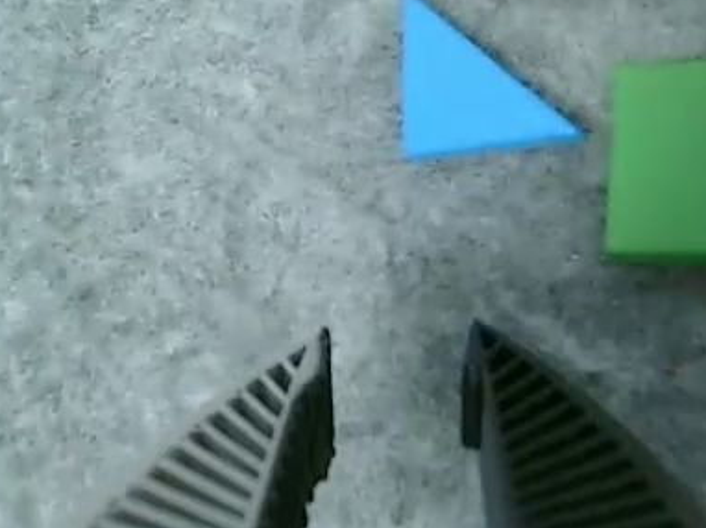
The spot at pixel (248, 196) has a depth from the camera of 156 millimeters.
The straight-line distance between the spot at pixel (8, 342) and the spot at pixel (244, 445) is 83 millimeters.
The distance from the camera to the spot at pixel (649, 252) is 125 millimeters.
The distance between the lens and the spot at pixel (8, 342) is 167 millimeters.
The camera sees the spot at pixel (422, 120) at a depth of 143 millimeters.
